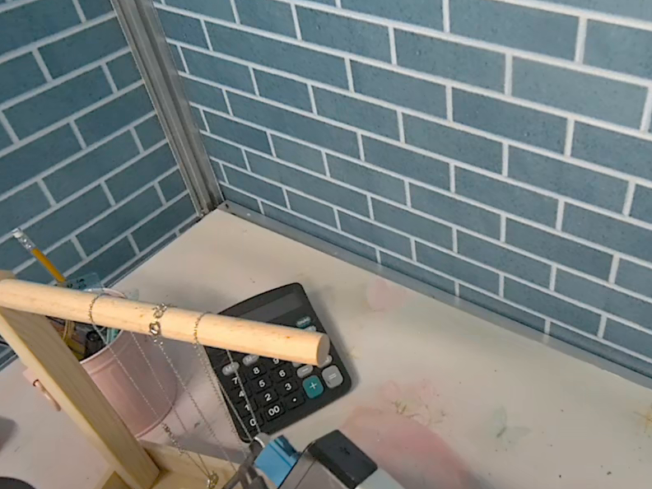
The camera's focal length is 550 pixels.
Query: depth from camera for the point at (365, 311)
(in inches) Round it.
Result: 27
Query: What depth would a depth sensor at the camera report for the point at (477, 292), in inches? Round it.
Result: 26
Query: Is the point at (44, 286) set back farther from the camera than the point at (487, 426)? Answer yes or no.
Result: no
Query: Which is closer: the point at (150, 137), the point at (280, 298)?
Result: point at (280, 298)
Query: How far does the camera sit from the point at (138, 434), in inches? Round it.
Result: 24
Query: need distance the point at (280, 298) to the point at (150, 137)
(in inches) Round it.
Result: 13
